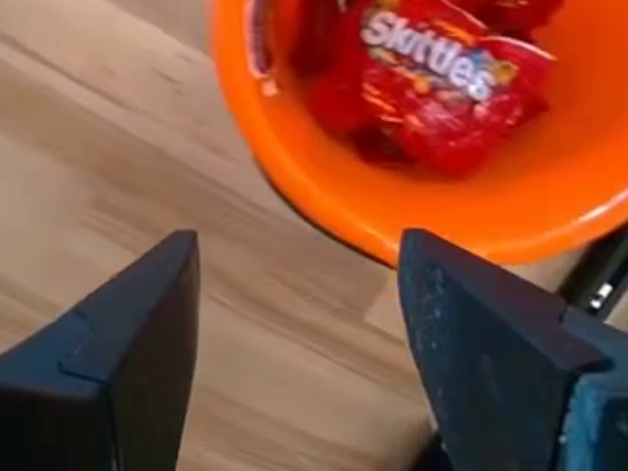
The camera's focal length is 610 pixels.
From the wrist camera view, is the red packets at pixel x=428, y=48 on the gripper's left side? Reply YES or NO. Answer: NO.
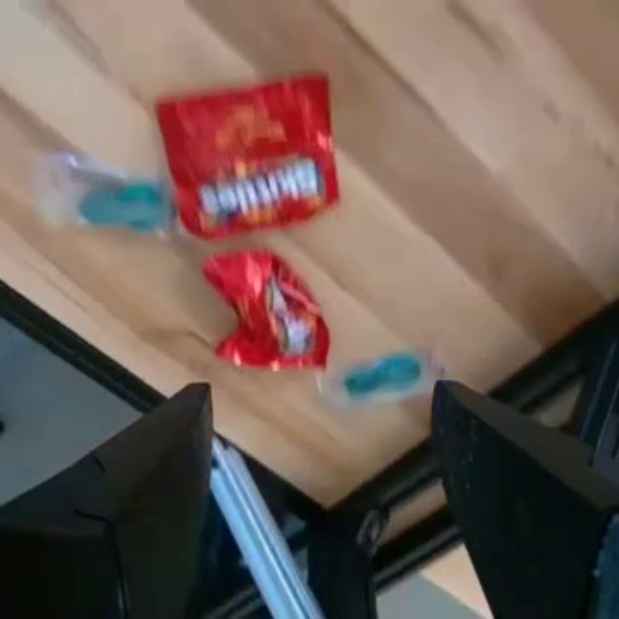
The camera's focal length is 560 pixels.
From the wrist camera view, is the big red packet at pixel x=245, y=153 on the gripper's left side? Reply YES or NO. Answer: YES.
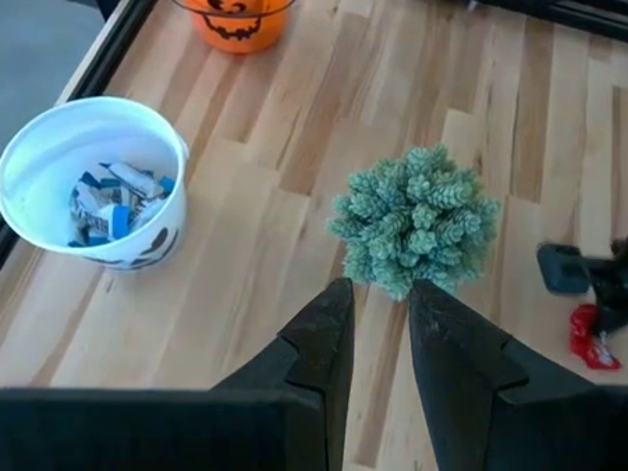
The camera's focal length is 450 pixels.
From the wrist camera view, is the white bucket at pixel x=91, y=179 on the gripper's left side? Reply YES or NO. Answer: YES.
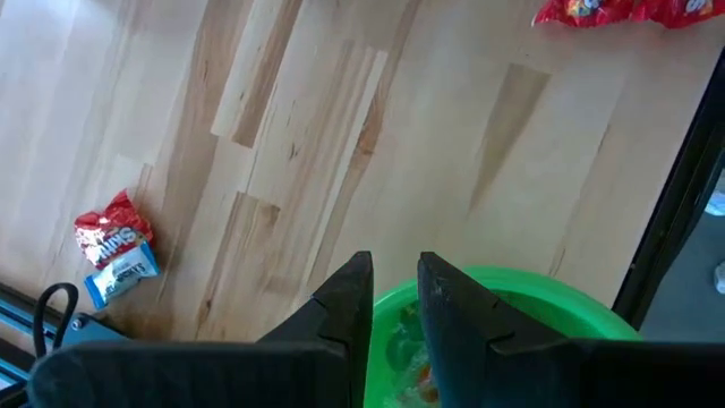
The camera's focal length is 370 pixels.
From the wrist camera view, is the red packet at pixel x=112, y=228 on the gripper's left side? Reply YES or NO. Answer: YES.
